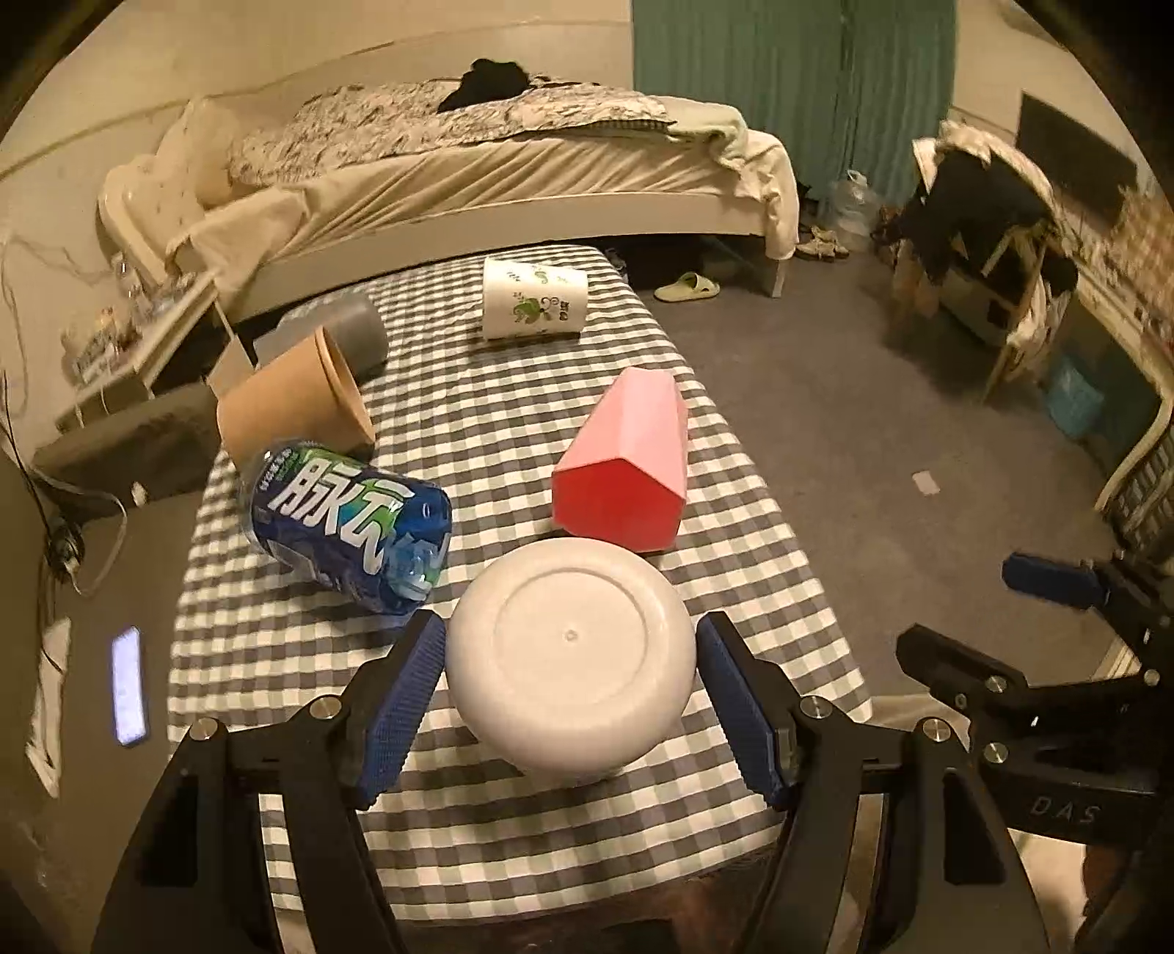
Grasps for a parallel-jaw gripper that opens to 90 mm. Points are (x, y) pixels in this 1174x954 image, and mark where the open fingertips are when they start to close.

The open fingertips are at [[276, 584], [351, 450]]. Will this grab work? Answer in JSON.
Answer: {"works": true}

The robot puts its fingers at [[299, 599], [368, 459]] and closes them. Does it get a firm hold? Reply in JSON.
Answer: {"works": true}

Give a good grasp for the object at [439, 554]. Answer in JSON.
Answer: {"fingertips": [[298, 606], [384, 464]]}

